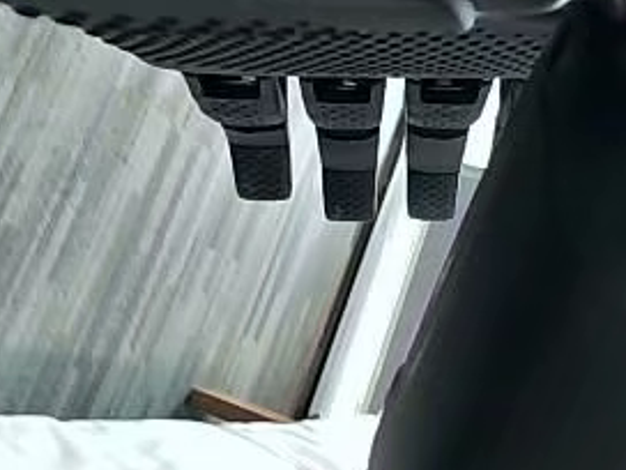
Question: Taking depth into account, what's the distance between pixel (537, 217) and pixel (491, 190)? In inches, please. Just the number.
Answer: 0.3

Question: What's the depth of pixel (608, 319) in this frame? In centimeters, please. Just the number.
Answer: 5.5

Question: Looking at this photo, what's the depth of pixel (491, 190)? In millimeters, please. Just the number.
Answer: 63

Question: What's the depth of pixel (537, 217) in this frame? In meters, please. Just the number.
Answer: 0.058

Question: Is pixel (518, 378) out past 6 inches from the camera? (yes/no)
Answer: No.

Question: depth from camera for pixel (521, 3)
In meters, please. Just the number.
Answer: 0.063

